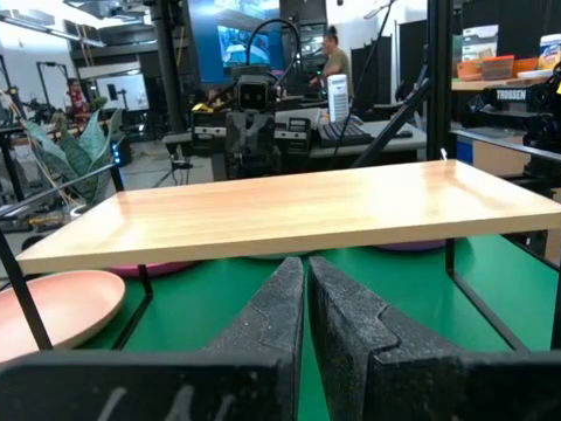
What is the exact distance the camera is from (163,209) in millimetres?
360

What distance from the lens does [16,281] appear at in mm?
271

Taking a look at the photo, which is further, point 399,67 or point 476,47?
point 399,67

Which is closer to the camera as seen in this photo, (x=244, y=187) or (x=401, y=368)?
(x=401, y=368)

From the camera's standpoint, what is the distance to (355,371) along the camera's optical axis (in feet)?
0.22

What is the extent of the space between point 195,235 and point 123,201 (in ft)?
0.53

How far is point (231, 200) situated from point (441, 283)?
0.28 meters

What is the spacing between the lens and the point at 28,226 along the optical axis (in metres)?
3.34

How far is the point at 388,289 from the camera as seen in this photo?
18.13 inches

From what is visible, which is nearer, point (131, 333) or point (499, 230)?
point (499, 230)

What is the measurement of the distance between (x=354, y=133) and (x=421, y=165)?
74.4 centimetres

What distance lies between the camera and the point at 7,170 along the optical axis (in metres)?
3.38

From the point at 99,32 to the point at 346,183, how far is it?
14.450 ft

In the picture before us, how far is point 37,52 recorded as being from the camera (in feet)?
12.38

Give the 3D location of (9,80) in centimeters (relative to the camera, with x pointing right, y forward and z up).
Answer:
(-266.0, 364.0, 128.0)

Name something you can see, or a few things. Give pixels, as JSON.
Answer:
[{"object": "person", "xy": [337, 59]}]

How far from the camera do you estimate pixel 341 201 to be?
0.33 metres

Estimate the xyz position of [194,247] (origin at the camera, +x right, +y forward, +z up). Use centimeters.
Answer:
(-6.1, 26.9, -2.6)
